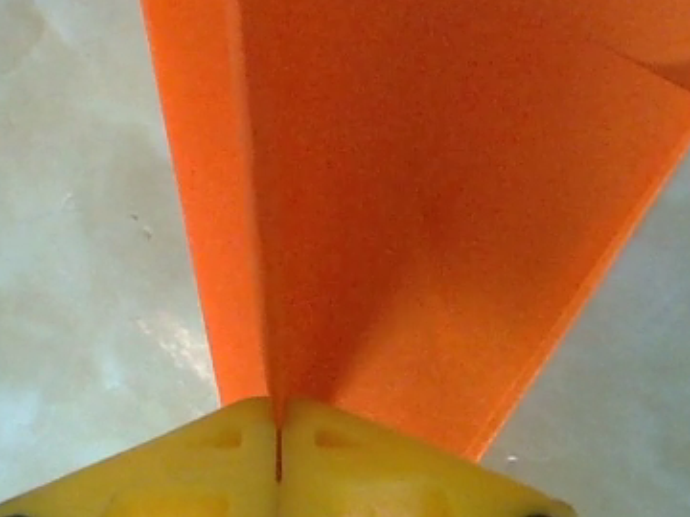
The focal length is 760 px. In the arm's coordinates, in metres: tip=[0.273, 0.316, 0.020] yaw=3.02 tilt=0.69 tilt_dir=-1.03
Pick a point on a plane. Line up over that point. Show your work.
Plane: at (466, 31)
Where the gripper would land: (311, 418)
Gap right in the picture ≈ 0.023 m
Gap up in the picture ≈ 0.050 m
Picture right, in the arm's axes = (cos(yaw), sin(yaw)) = (cos(3.02), sin(3.02)) = (-0.993, 0.121)
Picture up, in the arm's axes = (-sin(yaw), cos(yaw)) = (-0.121, -0.993)
Move = gap right * picture right + gap up * picture up = 0.023 * (-0.993, 0.121) + 0.050 * (-0.121, -0.993) = (-0.029, -0.047) m
Target = tip + move = (0.273, 0.316) + (-0.029, -0.047) = (0.244, 0.269) m
Distance to move = sqrt((-0.029)^2 + (-0.047)^2) = 0.055 m
Lined up before the move (within 0.02 m)? 0.055 >= 0.02, so no
